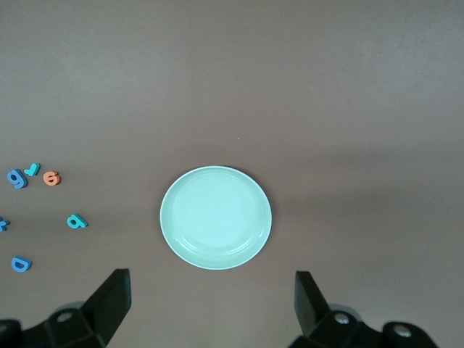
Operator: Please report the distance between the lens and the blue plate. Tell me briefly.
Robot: Estimated at 51.9 centimeters.
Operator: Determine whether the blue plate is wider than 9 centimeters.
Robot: yes
